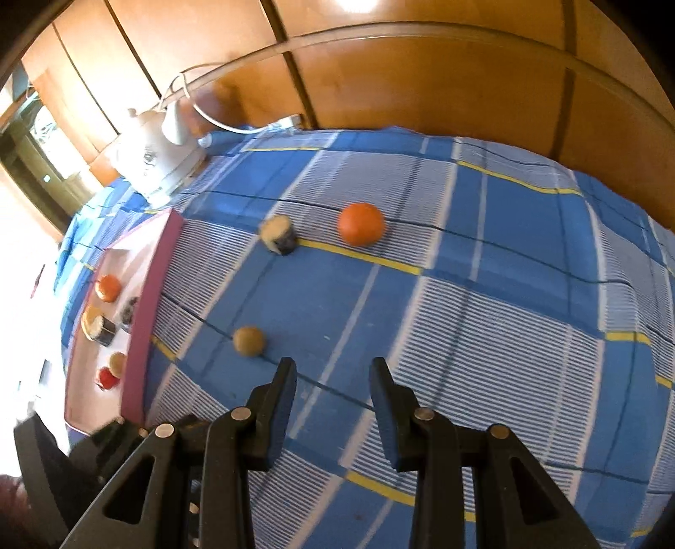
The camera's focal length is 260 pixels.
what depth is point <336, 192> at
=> 0.259 m
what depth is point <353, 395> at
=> 0.161 m
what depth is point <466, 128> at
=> 0.264 m
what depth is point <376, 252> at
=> 0.210 m
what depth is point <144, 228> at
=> 0.303 m
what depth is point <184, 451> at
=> 0.060 m
